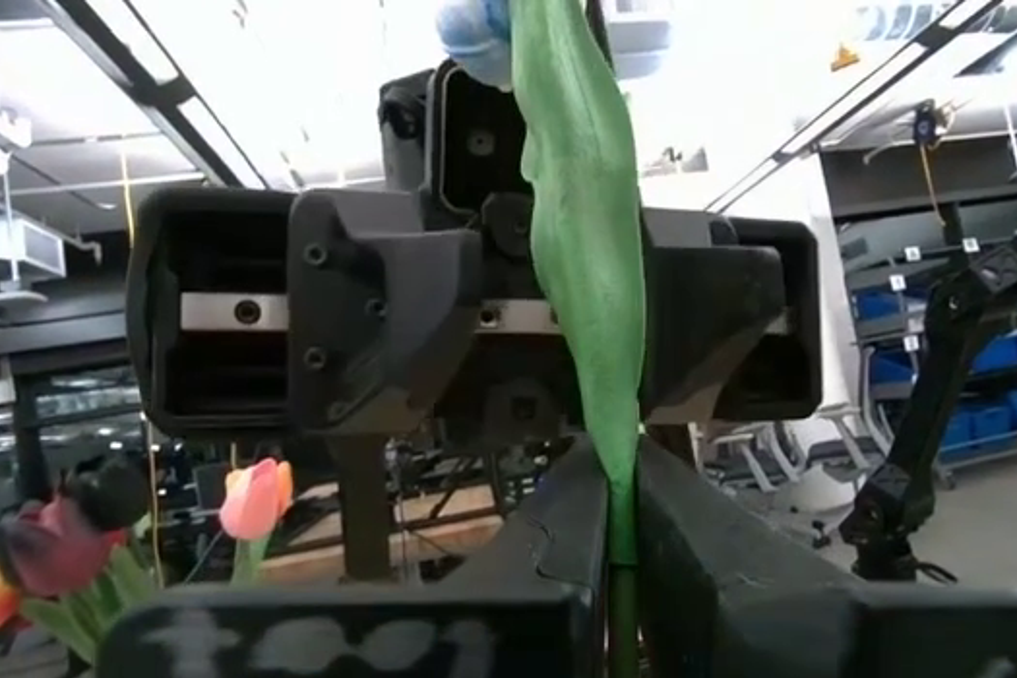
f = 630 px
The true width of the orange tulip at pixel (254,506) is 4 cm.
